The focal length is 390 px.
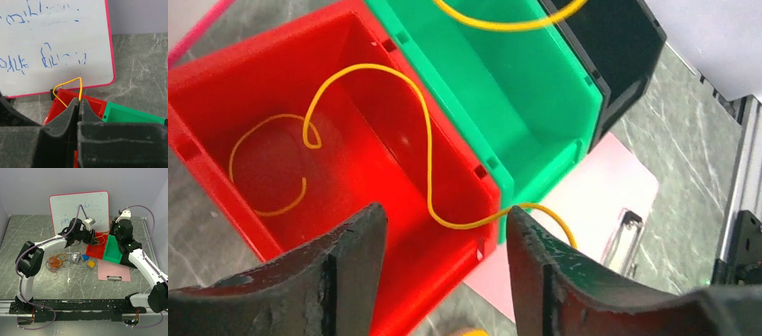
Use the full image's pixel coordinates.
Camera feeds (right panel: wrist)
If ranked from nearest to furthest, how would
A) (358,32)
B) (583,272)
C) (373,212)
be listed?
(583,272), (373,212), (358,32)

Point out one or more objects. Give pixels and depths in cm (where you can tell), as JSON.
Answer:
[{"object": "red plastic bin", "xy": [243, 50], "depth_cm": 18.1}, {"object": "thin yellow wire", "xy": [428, 140]}]

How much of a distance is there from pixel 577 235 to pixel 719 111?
31.8 cm

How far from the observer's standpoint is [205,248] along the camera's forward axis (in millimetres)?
222

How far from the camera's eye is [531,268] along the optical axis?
0.098m

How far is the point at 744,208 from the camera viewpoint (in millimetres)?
484

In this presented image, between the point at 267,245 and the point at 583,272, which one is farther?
the point at 267,245

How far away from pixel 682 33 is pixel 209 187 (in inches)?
22.93

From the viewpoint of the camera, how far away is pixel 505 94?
0.343 m

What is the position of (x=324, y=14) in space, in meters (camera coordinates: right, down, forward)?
(-0.075, -0.082, 0.204)

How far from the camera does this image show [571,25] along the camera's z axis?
39.6 cm

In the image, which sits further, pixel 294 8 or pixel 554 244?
pixel 294 8

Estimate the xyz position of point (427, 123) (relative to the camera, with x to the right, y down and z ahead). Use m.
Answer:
(-0.022, -0.025, 0.223)

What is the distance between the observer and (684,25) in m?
0.523

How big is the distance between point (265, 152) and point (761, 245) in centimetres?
54.2

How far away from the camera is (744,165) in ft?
1.662

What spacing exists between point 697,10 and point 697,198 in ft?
0.810

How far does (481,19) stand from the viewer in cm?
31.3
